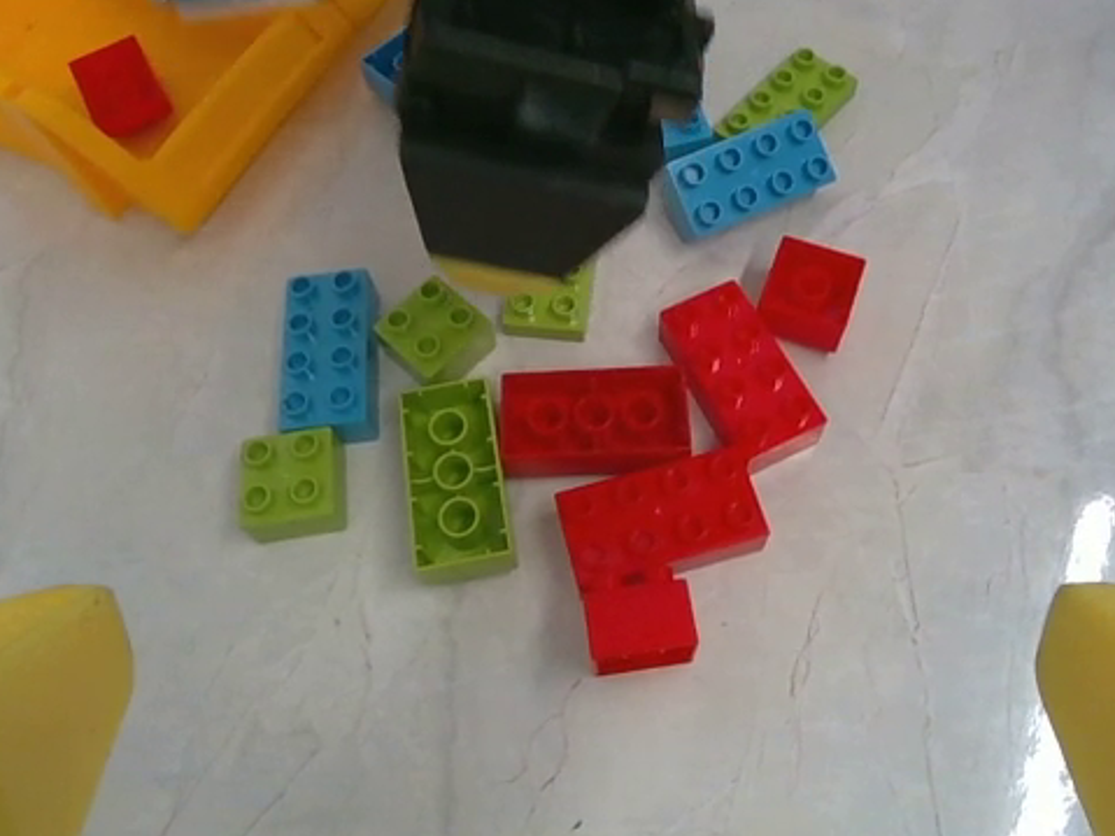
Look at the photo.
(1) how wide would u say one of the loose legos is
Solution: 1.4 inches
(2) Longest visible extent of one of the loose legos?
Solution: 2.6 inches
